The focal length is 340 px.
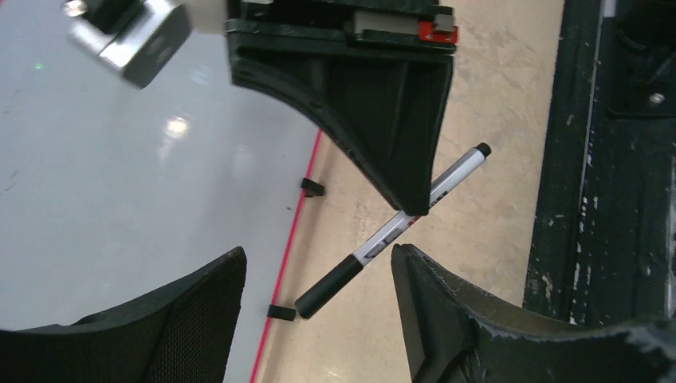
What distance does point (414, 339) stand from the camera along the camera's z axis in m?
0.112

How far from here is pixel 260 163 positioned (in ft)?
1.222

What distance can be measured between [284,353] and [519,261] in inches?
10.28

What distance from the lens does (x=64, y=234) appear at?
0.832 ft

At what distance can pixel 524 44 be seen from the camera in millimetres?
401

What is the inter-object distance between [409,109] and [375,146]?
0.081 feet

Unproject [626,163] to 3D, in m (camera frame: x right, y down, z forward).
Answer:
(0.260, -0.028, 0.310)

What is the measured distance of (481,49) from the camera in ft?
1.382

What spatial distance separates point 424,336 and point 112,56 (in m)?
0.153

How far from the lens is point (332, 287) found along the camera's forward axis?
0.179 m

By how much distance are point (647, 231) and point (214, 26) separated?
14.06 inches

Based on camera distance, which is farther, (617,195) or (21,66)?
(617,195)

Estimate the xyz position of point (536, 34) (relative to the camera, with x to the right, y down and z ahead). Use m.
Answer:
(0.228, -0.189, 0.401)

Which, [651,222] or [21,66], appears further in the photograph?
[651,222]

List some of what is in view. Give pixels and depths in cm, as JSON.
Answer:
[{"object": "marker", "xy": [383, 235], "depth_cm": 18.5}]

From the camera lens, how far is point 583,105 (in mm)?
349

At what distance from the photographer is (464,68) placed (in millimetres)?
421
